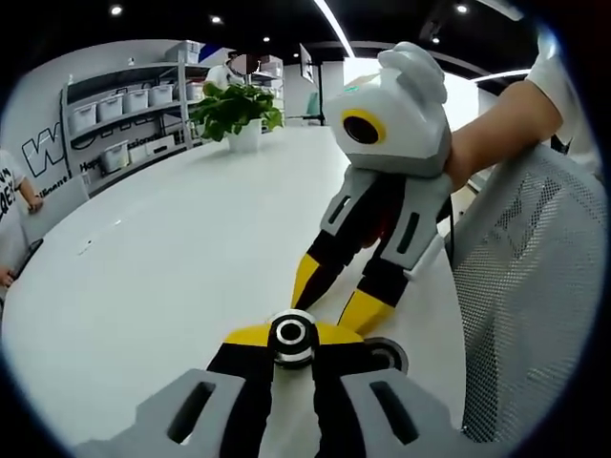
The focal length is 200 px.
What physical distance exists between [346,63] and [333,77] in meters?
0.608

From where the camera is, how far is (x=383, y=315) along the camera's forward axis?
4.17 inches

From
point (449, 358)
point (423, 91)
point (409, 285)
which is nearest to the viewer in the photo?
point (423, 91)

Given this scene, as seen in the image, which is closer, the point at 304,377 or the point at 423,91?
the point at 423,91

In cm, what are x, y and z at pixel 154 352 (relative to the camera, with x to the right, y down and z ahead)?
(-12.6, 10.2, 11.4)

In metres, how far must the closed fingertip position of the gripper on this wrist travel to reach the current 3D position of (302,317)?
0.018

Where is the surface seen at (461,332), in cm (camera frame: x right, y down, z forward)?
(13.8, 8.7, 11.9)

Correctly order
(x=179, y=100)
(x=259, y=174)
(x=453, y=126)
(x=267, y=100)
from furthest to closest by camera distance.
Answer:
(x=453, y=126) > (x=179, y=100) > (x=267, y=100) > (x=259, y=174)

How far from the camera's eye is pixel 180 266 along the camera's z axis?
204 millimetres

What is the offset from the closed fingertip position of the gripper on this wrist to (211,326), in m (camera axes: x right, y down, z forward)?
(-0.080, 0.020, 0.028)

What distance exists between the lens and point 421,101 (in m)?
0.081

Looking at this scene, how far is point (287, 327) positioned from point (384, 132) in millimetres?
136

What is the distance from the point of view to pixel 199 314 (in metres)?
0.153

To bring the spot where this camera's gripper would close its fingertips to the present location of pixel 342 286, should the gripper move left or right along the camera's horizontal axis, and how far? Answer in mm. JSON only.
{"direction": "right", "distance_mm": 33}

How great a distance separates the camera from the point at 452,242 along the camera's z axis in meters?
0.198

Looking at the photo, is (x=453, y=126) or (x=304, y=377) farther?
(x=453, y=126)

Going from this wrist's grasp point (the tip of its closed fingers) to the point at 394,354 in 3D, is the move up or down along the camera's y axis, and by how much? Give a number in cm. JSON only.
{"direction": "down", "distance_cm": 1.9}

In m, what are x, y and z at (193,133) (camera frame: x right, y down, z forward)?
(-1.405, -1.285, 2.092)

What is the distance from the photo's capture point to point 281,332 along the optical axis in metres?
0.122

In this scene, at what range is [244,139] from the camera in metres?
0.696

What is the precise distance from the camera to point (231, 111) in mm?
605

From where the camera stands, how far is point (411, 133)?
86 mm

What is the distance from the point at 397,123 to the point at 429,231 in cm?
6.1

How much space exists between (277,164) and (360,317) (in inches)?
19.37

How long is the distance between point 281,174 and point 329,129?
109.7 cm

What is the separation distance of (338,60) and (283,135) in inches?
211.26

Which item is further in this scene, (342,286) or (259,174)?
(259,174)
